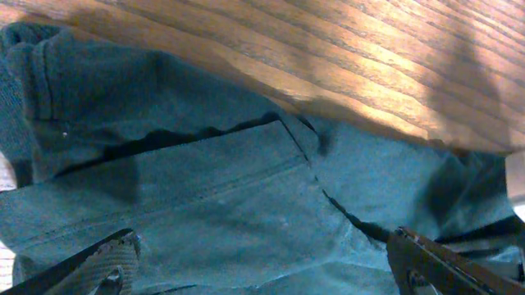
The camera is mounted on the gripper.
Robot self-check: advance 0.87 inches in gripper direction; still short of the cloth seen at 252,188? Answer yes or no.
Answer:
Yes
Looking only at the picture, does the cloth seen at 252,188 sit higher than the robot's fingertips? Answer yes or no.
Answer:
Yes
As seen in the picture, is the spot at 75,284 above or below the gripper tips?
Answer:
Below
